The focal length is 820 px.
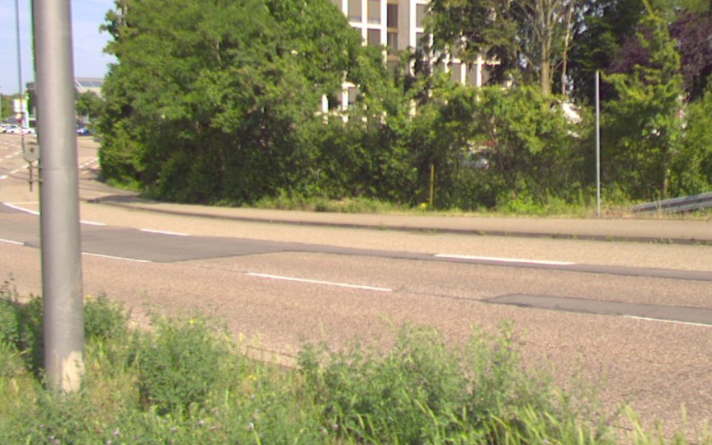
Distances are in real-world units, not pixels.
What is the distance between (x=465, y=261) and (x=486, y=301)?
4472 mm

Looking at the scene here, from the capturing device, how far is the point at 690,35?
30667 millimetres

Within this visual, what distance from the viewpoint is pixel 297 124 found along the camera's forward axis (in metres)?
29.3

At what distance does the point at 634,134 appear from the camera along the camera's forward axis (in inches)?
870

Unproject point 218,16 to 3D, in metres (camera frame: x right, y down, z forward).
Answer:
(-5.73, -8.44, 35.12)

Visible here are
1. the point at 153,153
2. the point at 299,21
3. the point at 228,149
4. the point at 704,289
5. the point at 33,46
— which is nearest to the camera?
the point at 33,46

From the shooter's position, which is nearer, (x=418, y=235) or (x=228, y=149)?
(x=418, y=235)

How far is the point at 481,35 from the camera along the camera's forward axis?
45951 mm

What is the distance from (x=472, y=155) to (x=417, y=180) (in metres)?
2.22

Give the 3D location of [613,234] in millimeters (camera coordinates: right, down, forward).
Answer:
(5073, 247, 15825)

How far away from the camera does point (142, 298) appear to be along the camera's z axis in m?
9.66

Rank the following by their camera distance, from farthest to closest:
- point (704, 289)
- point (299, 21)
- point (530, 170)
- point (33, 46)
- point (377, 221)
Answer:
point (299, 21), point (530, 170), point (377, 221), point (704, 289), point (33, 46)

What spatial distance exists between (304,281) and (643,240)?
7024 millimetres

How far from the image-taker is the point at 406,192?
2622 centimetres

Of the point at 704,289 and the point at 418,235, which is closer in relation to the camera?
the point at 704,289

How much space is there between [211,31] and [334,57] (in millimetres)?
8692

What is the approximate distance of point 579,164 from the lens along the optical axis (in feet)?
83.7

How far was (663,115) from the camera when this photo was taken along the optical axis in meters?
21.2

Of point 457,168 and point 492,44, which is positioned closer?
point 457,168

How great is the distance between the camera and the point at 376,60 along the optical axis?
43414mm

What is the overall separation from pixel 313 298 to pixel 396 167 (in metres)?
16.8

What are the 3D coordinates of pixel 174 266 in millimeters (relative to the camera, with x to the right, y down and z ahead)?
(-2908, 687, 13864)

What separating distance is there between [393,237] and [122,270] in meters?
7.28
